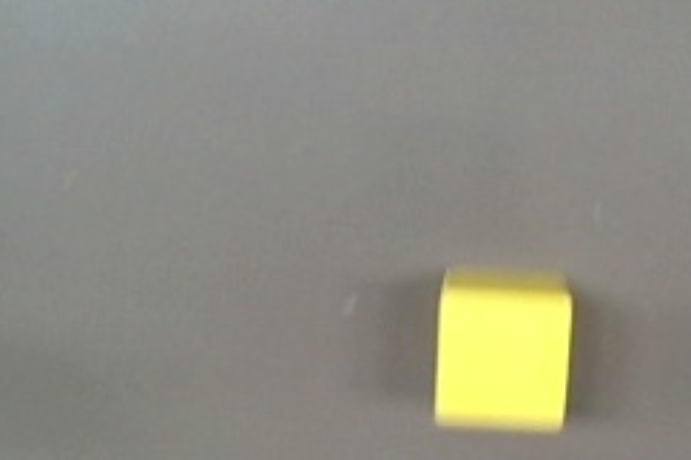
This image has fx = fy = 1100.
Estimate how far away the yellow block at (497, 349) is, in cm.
41.2
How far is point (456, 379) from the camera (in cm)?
42.0
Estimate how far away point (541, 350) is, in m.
0.417
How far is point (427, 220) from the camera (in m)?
0.461
